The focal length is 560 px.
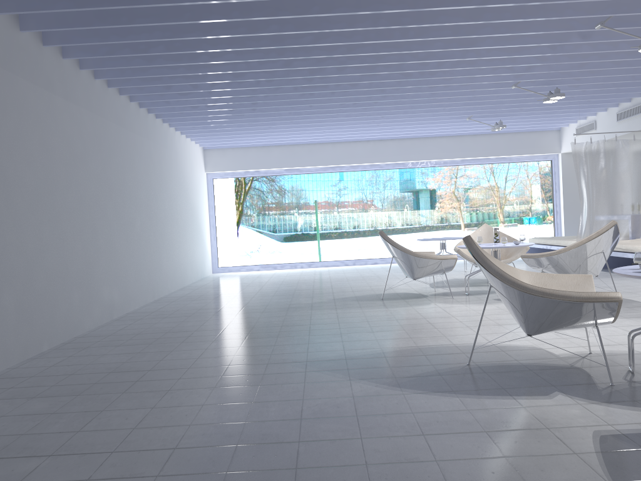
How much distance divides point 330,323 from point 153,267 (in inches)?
130

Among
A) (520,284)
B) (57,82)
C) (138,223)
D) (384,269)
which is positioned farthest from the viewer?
(384,269)

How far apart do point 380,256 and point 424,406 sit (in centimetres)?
1020

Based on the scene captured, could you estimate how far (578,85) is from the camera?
7355 mm

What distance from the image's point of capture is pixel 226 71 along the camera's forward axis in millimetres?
5610

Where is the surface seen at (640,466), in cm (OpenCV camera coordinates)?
(107, 76, 186)

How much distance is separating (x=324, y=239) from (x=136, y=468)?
10.7 meters

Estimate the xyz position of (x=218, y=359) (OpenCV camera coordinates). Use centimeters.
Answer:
(-68, 80, 373)

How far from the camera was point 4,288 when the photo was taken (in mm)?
3817

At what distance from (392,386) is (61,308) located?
3.07 meters

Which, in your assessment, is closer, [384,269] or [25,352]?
[25,352]

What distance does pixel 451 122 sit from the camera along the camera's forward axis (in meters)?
9.46

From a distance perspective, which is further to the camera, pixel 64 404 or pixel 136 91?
pixel 136 91

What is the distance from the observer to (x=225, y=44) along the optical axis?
4909mm

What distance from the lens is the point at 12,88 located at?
4067mm

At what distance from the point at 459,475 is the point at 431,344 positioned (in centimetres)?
199

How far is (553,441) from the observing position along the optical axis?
6.90ft

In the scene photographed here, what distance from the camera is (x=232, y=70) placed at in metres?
5.61

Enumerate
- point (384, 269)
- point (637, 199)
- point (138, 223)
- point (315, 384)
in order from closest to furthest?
point (315, 384)
point (138, 223)
point (637, 199)
point (384, 269)

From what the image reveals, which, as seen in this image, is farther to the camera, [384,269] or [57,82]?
[384,269]

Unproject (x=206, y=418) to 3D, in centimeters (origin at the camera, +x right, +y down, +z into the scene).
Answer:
(-53, 82, 257)

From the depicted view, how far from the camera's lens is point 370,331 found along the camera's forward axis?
4385 millimetres

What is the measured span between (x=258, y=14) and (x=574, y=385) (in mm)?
3323
